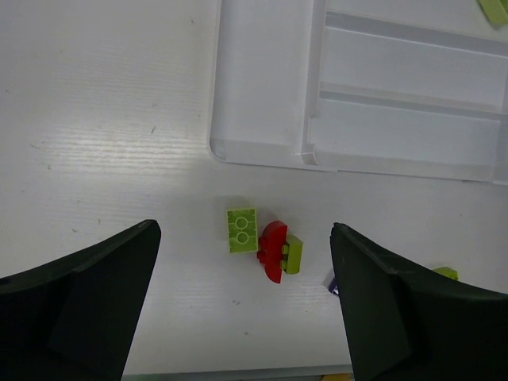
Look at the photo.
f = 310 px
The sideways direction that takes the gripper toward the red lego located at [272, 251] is right.
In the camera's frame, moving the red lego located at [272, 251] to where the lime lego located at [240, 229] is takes 3.3cm left, 2.2cm up and 0.5cm forward.
